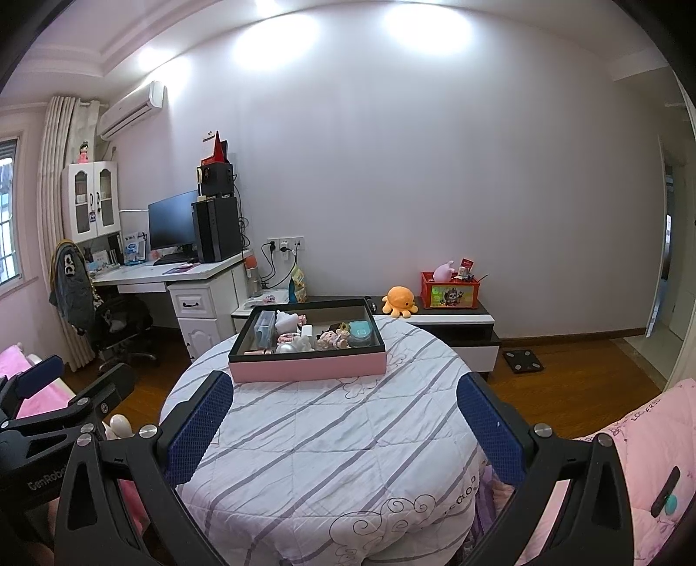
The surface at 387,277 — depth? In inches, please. 66.2 in
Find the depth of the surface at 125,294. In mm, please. 1499 mm
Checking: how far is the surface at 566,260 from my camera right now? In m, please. 1.448 m
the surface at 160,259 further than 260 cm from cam No
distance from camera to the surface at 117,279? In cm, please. 135.1 cm
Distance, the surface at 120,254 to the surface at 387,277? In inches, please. 94.9 in
